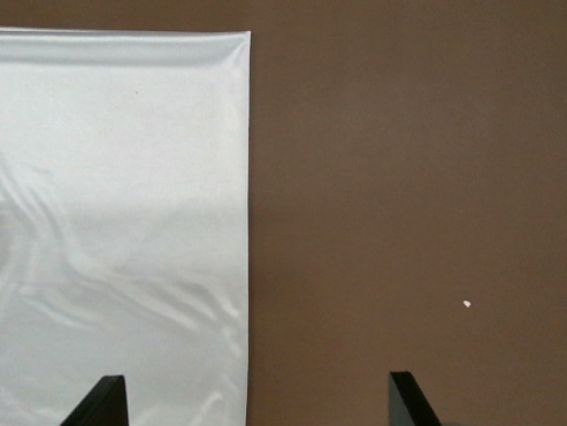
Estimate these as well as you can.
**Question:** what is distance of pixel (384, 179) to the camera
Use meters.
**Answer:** 0.595

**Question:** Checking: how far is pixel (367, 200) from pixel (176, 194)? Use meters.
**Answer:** 0.257

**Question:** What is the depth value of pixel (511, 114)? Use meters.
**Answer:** 0.581

